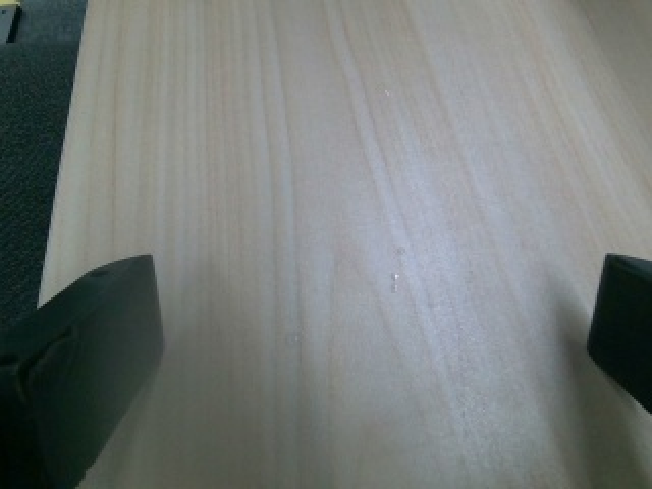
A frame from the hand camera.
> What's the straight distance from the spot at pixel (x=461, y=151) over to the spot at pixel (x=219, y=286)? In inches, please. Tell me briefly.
Just about 2.9 in.
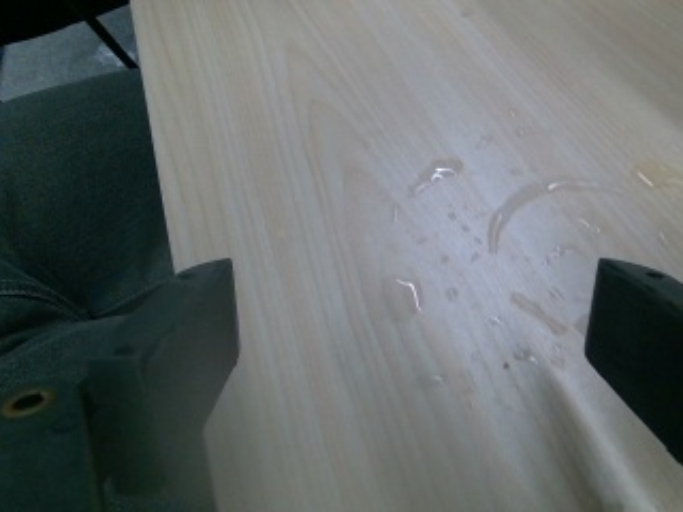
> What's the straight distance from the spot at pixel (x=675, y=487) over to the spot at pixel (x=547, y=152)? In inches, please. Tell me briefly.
Just about 4.2 in.
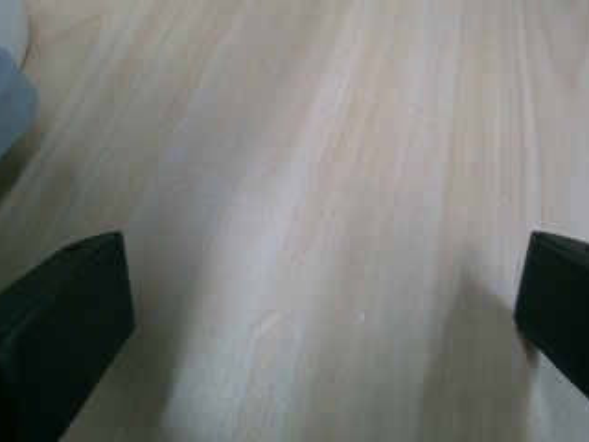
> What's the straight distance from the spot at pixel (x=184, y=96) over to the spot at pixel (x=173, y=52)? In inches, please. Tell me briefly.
Just about 0.8 in.
